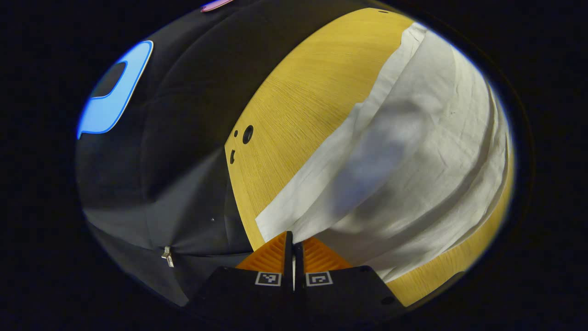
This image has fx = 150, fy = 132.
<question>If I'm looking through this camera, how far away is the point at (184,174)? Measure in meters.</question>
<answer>Its depth is about 0.465 m.</answer>
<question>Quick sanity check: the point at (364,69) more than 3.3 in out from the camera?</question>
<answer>yes</answer>
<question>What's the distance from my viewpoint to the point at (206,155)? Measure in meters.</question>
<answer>Approximately 0.513 m.</answer>
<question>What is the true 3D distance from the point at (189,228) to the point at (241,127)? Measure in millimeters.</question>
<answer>About 497 mm.</answer>
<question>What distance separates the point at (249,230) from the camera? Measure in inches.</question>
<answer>10.9 in from the camera.</answer>
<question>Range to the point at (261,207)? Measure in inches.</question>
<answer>Roughly 10.4 in.</answer>
